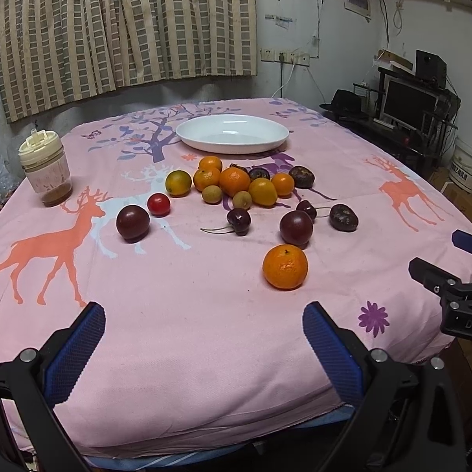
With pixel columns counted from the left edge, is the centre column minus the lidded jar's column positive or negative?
positive

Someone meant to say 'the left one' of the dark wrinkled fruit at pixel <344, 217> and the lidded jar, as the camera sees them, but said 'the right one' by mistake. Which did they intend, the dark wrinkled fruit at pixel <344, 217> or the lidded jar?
the lidded jar

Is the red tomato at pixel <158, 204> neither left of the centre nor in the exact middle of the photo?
no

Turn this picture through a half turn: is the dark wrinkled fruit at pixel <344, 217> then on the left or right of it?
left

